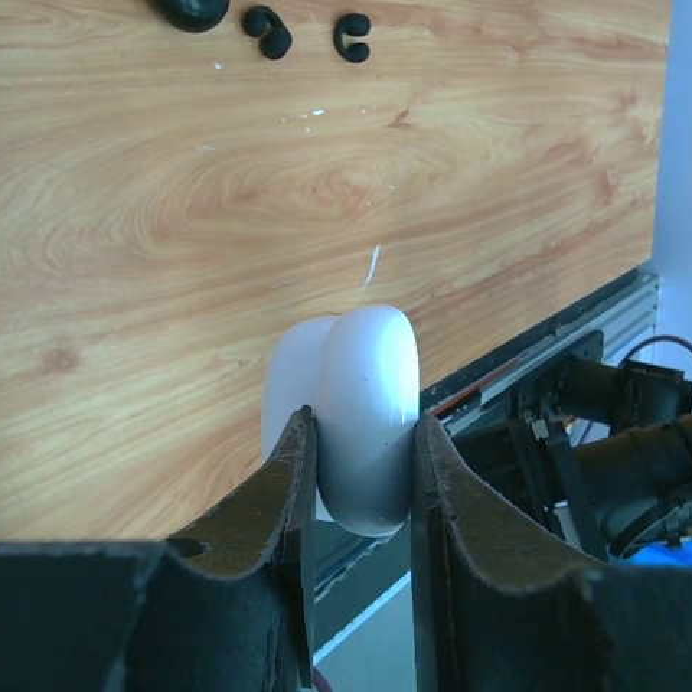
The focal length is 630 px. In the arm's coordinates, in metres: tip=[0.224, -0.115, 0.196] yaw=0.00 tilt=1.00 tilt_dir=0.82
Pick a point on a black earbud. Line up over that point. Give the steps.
Black earbud: at (277, 46)
Spot straight below the gripper: (57, 319)
Error right in the image ≈ 0.116 m
Error up in the image ≈ 0.131 m
Image right, in the arm's axes = (cos(yaw), sin(yaw)) = (cos(0.00), sin(0.00)) = (1.000, 0.000)
Image up, in the arm's axes = (-sin(yaw), cos(yaw)) = (0.000, 1.000)
Move = error right × image right + error up × image up = 0.116 × (1.000, 0.000) + 0.131 × (0.000, 1.000) = (0.116, 0.131) m
Goal = tip + move = (0.224, -0.115) + (0.116, 0.131) = (0.340, 0.016) m
Length of the move = √(0.116² + 0.131²) = 0.175 m
Lined up to begin with (within 0.02 m)? 0.175 ≥ 0.02, so no
